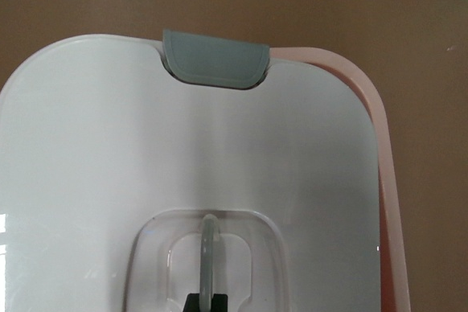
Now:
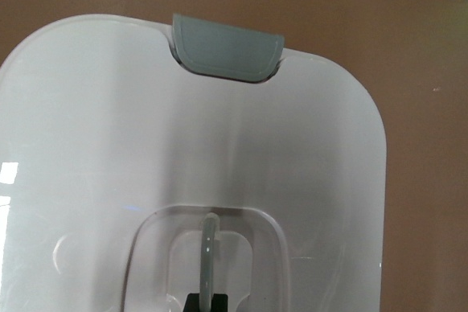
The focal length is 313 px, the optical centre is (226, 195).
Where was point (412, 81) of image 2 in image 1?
[423, 45]
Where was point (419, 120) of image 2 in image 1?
[436, 82]
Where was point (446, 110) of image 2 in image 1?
[465, 67]
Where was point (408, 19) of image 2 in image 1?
out of view
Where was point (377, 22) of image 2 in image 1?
out of view
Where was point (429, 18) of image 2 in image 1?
out of view
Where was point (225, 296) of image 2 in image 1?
on the gripper
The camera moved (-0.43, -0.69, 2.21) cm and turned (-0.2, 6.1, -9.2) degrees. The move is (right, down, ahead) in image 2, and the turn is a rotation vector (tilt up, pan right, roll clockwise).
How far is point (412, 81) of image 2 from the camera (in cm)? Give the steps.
Same point in image 1: (423, 45)
Lens distortion: small
With the camera's turn undone = (423, 45) rotated by (0.2, -6.1, 9.2) degrees = (399, 82)
Shift in x = 399 - 412 = -13 px
Pixels from centre = 399 - 226 = 173 px
Depth = (focal length * move right - pixels from centre * move ahead) / shift = (313 * (-0.43) - 173 * 2.21) / (-13) = (-134.59 - 382.33) / (-13) = -516.92 / (-13) = 39.8 cm
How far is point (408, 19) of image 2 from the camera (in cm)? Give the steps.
Same point in image 1: out of view, so can't triangulate
Depth by eye ~ 40.0 cm
